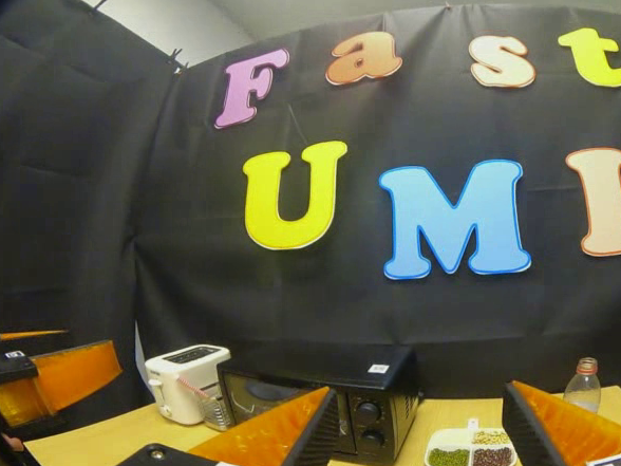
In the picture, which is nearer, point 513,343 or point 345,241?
point 513,343

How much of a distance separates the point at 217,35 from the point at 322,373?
225.8 centimetres

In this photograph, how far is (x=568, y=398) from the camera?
32.5 cm

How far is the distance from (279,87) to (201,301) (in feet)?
2.558

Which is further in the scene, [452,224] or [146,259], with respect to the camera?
[146,259]

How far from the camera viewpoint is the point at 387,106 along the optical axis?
0.828 m

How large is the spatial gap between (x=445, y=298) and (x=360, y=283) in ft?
0.661

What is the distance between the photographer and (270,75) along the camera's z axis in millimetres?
1027

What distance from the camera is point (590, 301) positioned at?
53.5cm

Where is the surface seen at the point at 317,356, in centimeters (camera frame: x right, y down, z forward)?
(0.2, 26.6, 61.2)

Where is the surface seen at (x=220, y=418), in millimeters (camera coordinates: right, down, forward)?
(-222, 423, 595)

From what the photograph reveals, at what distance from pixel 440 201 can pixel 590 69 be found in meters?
0.661

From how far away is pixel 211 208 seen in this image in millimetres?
1003

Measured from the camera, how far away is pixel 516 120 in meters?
0.673

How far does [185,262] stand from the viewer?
1.021 metres

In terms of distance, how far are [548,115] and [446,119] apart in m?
0.268

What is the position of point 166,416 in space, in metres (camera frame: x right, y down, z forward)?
(-0.375, 0.454, 0.627)

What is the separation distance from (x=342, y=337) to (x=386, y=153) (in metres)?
0.523

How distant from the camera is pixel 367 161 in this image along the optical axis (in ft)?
2.686

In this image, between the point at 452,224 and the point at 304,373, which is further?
the point at 452,224

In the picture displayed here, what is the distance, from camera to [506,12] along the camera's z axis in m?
0.750
